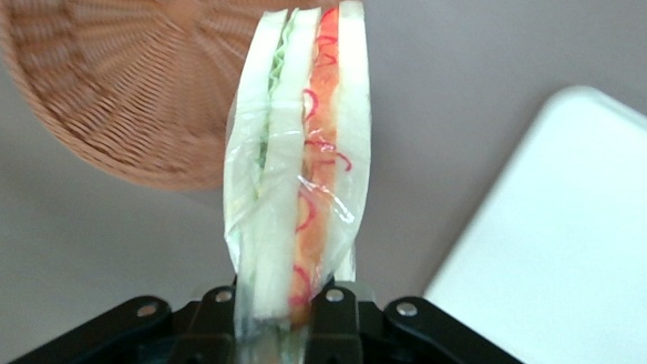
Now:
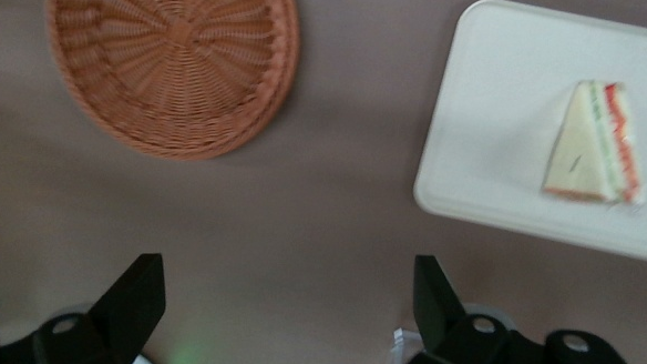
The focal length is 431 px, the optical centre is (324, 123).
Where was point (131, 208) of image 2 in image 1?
[40, 218]
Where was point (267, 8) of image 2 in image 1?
hidden
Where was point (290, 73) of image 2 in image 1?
hidden
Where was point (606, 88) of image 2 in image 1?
out of view
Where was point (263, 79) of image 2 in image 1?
hidden
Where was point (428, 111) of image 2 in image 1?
[471, 205]
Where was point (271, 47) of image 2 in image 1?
hidden
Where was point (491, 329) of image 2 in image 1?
on the gripper
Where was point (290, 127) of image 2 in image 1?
hidden
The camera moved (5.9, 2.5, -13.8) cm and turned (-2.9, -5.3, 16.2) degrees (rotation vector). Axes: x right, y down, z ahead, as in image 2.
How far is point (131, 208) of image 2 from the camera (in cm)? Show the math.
Match in image 1: (40, 218)
Lens distortion: small
Corrected for the turn = (40, 218) rotated by (2.9, 5.3, -16.2) degrees = (129, 256)
Disparity in y = 256 − 208 = 48 px
Pixels from centre = 256 − 123 = 133 px
Depth = (focal length × move down − pixels from centre × move ahead) / disparity = (431 × 2.5 − 133 × (-13.8)) / 48 = (1077.5 − (-1835.4)) / 48 = 2912.9 / 48 = 60.7 cm
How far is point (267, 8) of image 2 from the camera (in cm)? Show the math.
Match in image 1: hidden, so can't triangulate
Depth by eye ≈ 49.8 cm
